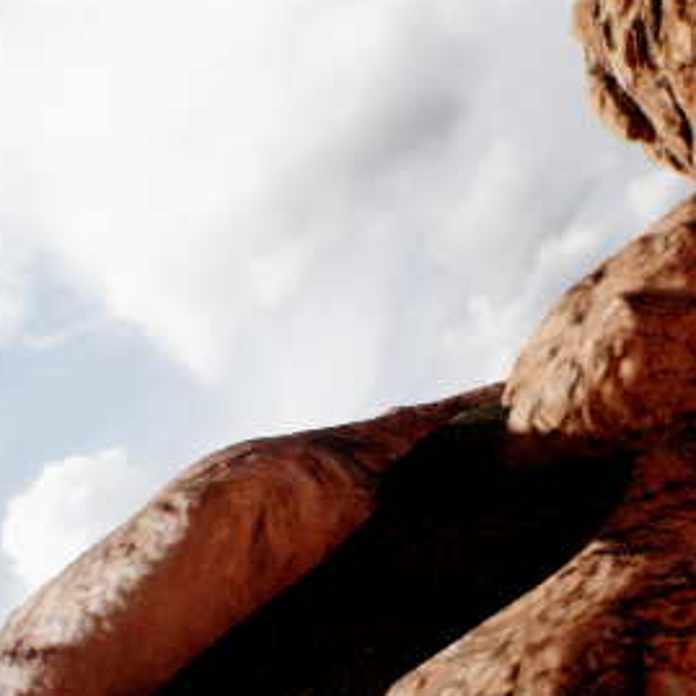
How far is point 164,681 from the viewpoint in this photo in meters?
6.15

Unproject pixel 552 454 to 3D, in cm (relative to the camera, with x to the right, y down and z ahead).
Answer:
(169, 89, 668)

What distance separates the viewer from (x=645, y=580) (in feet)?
12.5

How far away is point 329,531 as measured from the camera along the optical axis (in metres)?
6.99

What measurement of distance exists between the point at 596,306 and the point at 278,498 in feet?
11.6

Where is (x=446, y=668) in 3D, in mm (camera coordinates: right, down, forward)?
(478, 1607, 3894)

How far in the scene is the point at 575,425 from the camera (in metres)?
6.57

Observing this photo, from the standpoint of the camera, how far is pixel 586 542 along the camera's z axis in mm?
5406

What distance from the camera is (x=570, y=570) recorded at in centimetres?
461

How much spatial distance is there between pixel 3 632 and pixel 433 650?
19.3 ft

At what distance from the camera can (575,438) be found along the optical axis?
6575 mm

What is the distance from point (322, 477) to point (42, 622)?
2.71m

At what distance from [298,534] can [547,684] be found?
4056 millimetres

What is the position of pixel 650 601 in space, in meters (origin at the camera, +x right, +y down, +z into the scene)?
(1.42, 1.19, 3.61)

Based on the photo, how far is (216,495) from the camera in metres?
7.00

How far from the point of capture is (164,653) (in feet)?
20.5
